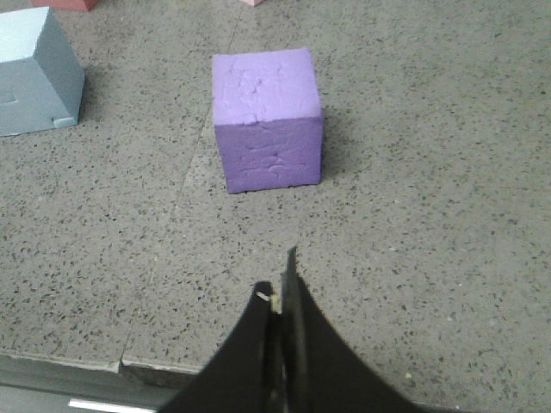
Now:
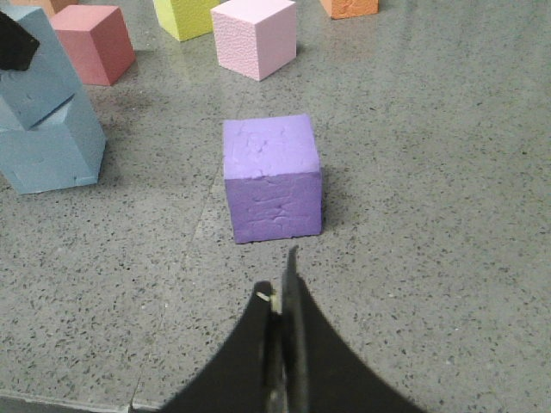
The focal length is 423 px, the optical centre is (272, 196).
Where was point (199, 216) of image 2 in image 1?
[189, 162]
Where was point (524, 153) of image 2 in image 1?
[543, 93]
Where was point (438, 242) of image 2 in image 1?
[445, 191]
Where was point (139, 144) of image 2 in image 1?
[121, 80]
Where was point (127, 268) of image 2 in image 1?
[113, 218]
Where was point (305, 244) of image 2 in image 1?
[302, 194]
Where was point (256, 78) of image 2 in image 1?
[251, 3]
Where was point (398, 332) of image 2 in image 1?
[398, 287]
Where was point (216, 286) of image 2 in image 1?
[208, 239]
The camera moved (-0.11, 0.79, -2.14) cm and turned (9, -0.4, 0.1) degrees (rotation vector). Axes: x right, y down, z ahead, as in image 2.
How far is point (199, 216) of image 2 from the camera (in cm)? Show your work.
Same point in image 1: (189, 162)
Lens distortion: small
Without the rotation = (189, 162) rotated by (-9, 0.4, -0.1) degrees = (192, 229)
Shift in y = 229 - 216 = 13 px
Pixels from centre = 229 - 196 = 33 px
Depth = (focal length * move down - pixels from centre * move ahead) / shift = (423 * 0.79 - 33 * (-2.14)) / 13 = (334.17 - (-70.62)) / 13 = 404.79 / 13 = 31.1 cm
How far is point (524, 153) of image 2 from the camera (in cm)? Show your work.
Same point in image 1: (543, 93)
Lens distortion: small
Without the rotation = (543, 93) rotated by (-9, 0.4, -0.1) degrees = (540, 161)
Shift in x = 540 - 524 = 16 px
Pixels from centre = 540 - 272 = 268 px
Depth = (focal length * move right - pixels from centre * move ahead) / shift = (423 * (-0.11) - 268 * (-2.14)) / 16 = (-46.53 - (-573.52)) / 16 = 526.99 / 16 = 32.9 cm
